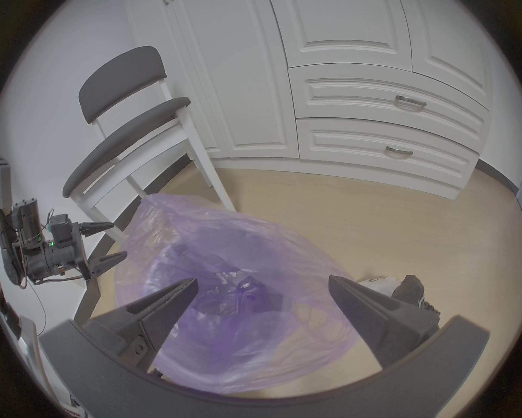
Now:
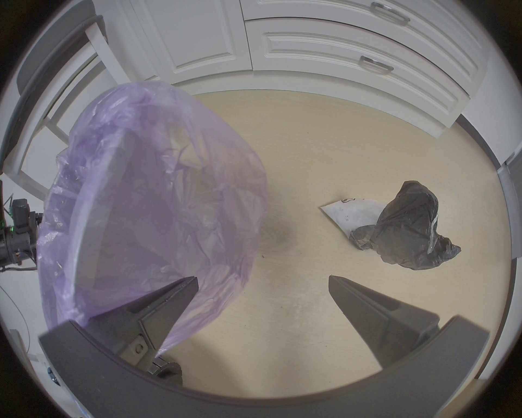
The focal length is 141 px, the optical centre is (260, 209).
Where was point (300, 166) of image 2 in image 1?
[338, 250]
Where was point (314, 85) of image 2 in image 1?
[348, 172]
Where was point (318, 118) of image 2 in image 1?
[352, 205]
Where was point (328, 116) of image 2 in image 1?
[359, 202]
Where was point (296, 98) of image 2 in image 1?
[333, 184]
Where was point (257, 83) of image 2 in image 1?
[301, 168]
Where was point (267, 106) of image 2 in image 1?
[311, 191]
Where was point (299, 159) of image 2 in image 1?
[338, 243]
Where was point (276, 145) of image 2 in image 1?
[320, 231]
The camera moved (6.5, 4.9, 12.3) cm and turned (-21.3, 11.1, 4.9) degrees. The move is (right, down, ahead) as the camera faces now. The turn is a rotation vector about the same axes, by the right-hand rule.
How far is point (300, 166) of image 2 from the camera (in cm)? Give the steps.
In image 1: (338, 250)
Lens distortion: too large to triangulate
Estimated depth ≈ 30.4 cm
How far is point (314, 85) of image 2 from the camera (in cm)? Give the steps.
In image 1: (348, 172)
Lens distortion: too large to triangulate
Estimated depth ≈ 37.8 cm
